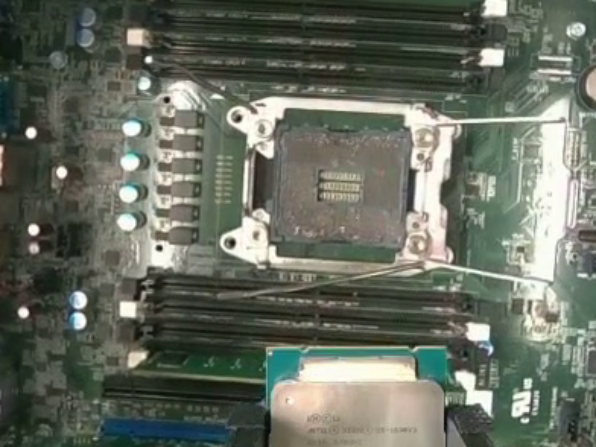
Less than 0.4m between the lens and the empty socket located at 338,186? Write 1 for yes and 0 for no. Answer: 1
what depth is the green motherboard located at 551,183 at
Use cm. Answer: Estimated at 26.2cm.
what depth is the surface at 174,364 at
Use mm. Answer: 253mm from the camera.
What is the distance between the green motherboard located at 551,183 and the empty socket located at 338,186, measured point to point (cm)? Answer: I'd say 9.5cm.
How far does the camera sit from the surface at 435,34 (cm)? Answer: The depth is 25.6cm.
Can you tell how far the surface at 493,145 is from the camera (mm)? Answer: The surface at 493,145 sits about 263mm away.
